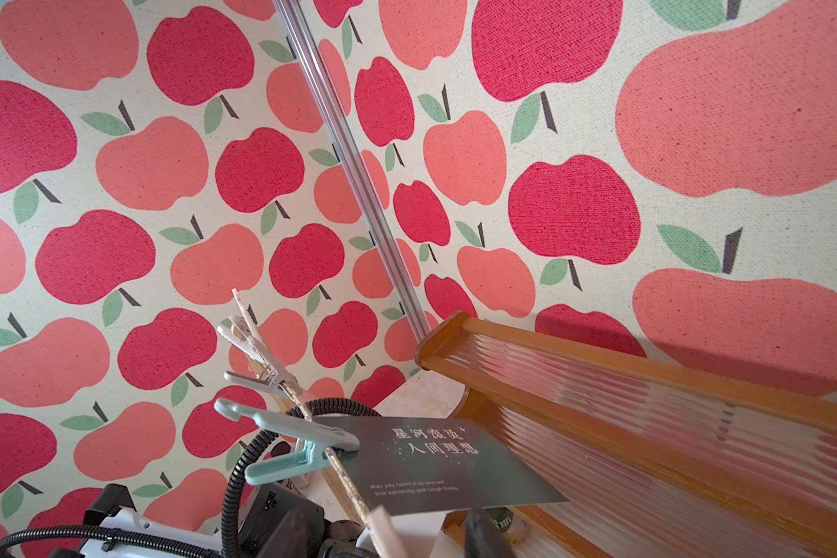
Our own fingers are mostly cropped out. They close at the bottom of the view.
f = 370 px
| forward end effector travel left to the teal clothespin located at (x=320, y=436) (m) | 0.08 |
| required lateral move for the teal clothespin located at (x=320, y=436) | left |
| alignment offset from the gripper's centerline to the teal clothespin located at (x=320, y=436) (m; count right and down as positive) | (-0.03, 0.04) |
